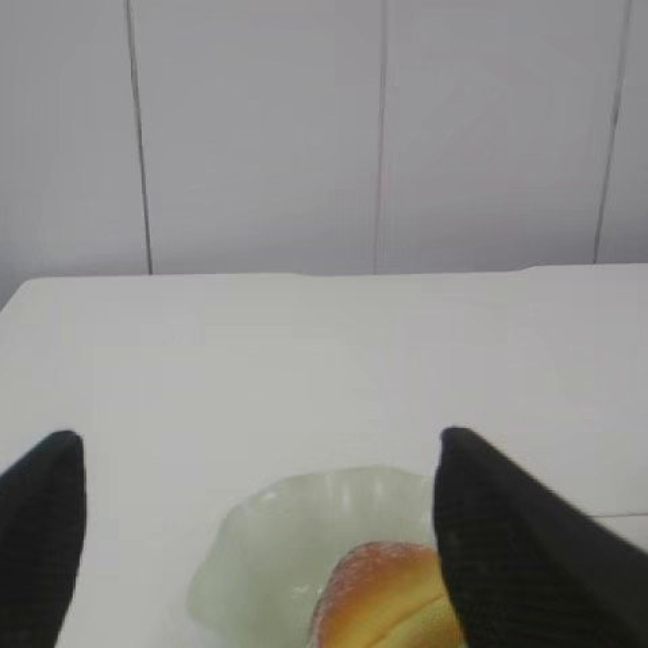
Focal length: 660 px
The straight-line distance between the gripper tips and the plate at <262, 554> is 302 millimetres.
